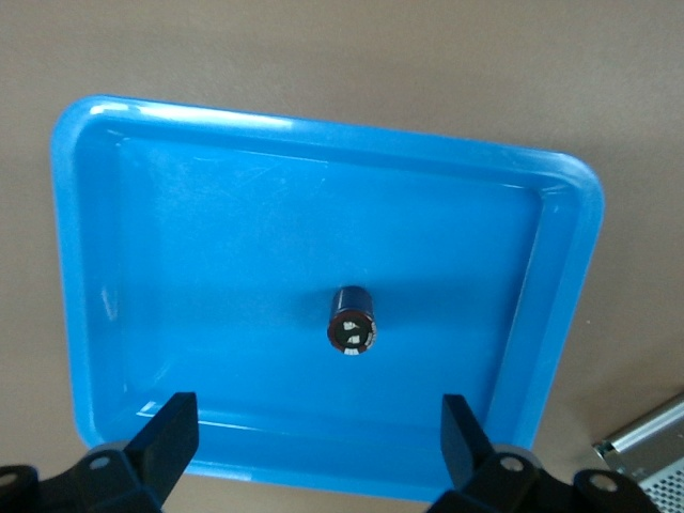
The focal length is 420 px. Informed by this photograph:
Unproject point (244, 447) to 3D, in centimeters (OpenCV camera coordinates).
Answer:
(-7.9, 14.5, 32.1)

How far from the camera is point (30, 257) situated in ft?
0.97

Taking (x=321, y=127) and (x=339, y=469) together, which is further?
(x=339, y=469)

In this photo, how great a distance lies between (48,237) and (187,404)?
0.744ft

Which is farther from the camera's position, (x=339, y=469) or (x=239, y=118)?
(x=339, y=469)

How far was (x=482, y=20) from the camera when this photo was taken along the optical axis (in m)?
0.25

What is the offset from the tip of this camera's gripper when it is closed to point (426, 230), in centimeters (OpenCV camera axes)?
(6.6, -8.3, 11.9)

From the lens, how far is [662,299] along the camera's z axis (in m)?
0.30

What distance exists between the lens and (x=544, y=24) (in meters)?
0.25

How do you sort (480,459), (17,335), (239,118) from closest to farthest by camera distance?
(480,459), (239,118), (17,335)

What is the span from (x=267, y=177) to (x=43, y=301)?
196mm

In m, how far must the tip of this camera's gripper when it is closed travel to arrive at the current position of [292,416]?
0.18

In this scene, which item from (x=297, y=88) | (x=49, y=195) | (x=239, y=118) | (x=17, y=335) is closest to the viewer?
(x=239, y=118)

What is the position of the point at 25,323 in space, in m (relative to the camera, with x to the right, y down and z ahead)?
(-0.243, 0.047, 0.311)

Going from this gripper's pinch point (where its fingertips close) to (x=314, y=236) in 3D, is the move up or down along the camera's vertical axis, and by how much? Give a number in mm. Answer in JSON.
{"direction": "up", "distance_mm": 79}

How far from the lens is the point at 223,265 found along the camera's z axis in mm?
294

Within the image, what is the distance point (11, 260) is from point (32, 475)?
0.26 m

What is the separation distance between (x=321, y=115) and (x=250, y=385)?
20.7 cm

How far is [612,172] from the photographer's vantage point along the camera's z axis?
272 millimetres

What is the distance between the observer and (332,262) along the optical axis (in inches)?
11.49

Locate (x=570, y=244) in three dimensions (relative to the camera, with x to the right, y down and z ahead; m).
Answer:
(0.140, -0.010, 0.256)

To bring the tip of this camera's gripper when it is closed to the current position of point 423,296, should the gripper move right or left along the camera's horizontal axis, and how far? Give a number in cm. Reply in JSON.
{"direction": "right", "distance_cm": 6.7}

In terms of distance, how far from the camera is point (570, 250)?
25.6cm

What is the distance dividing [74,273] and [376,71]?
9.17 inches

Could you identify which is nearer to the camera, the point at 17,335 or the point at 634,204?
the point at 634,204

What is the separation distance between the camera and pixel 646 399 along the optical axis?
1.054 feet

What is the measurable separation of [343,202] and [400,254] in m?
0.05
